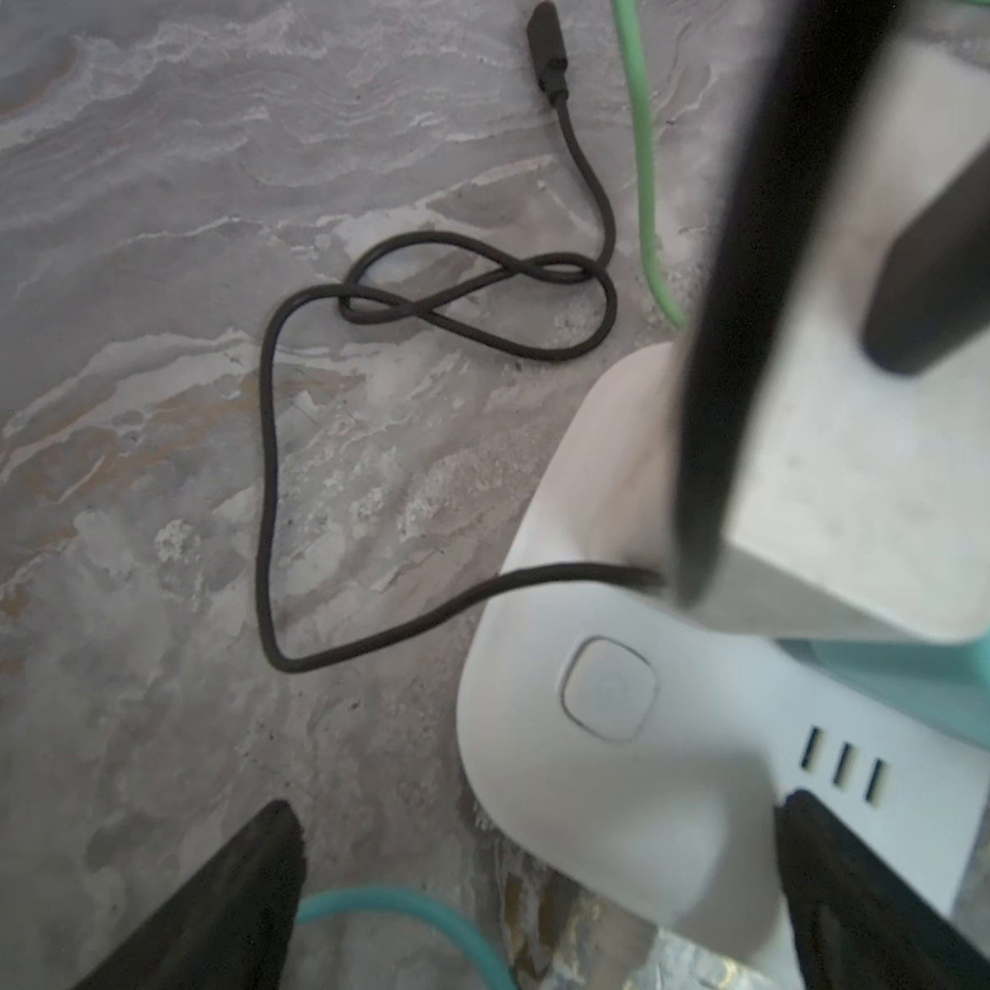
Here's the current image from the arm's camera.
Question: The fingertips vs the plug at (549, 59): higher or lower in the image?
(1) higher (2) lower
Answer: 2

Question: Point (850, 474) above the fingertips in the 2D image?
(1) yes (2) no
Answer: 1

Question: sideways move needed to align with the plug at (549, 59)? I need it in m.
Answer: 0.005 m right

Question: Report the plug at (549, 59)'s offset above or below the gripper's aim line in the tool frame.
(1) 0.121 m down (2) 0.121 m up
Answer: 2

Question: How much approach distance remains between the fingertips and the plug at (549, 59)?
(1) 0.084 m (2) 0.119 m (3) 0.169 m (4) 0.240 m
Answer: 2

